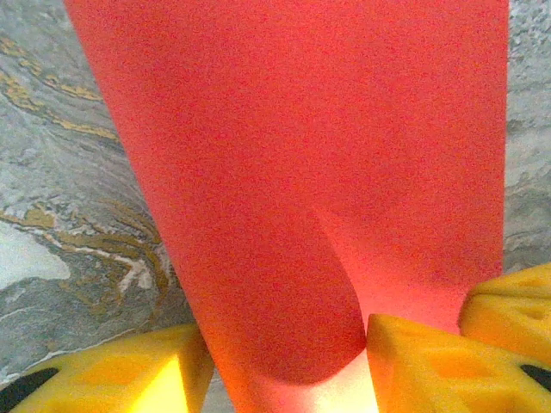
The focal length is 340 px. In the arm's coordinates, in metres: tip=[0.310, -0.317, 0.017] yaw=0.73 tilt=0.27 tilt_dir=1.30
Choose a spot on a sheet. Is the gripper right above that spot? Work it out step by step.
Sheet: pixel (301, 172)
Going straight down, the gripper lands at: (284, 334)
Gap right in the picture ≈ 0.002 m
Gap up in the picture ≈ 0.046 m
Picture right, in the arm's axes = (cos(yaw), sin(yaw)) = (cos(0.73), sin(0.73)) = (0.745, 0.667)
Picture up, in the arm's axes = (-sin(yaw), cos(yaw)) = (-0.667, 0.745)
Move = gap right · picture right + gap up · picture up = 0.002 · (0.745, 0.667) + 0.046 · (-0.667, 0.745) = (-0.029, 0.036) m
Target = tip + move = (0.310, -0.317) + (-0.029, 0.036) = (0.281, -0.281) m
Length of the move = √((-0.029)² + 0.036²) = 0.046 m
Lined up (within 0.02 m)? 0.046 ≥ 0.02, so no
